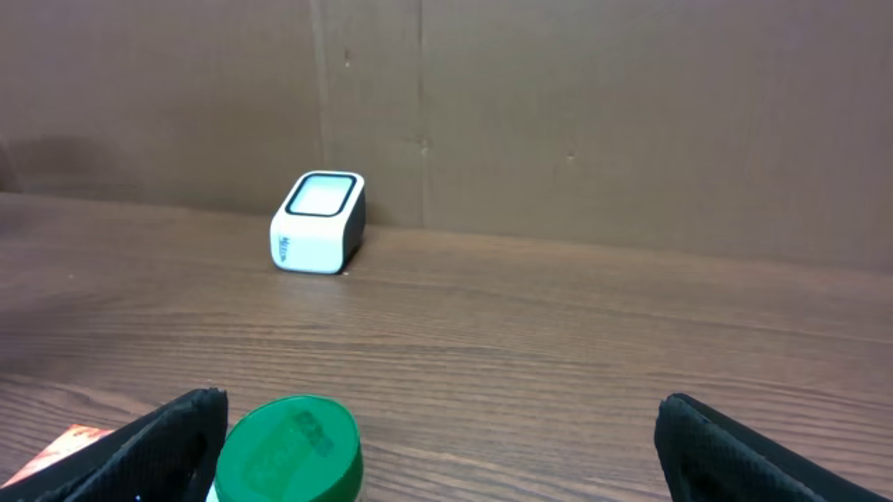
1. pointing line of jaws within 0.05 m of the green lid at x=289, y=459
no
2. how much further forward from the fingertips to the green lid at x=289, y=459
approximately 0.074 m
